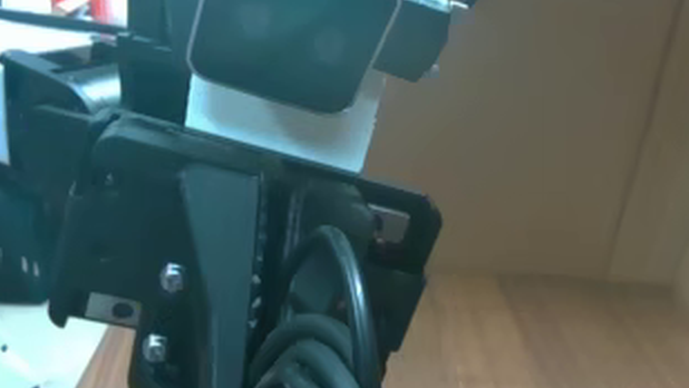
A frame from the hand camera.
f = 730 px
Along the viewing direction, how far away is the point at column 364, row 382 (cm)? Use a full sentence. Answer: Along the camera's viewing axis, the point at column 364, row 382 is 9.7 centimetres out.
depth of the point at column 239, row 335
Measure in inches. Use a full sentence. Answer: Relative to the camera, the point at column 239, row 335 sits at a depth of 5.8 inches.
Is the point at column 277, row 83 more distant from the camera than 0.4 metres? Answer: no
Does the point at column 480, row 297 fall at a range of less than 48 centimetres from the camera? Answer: no
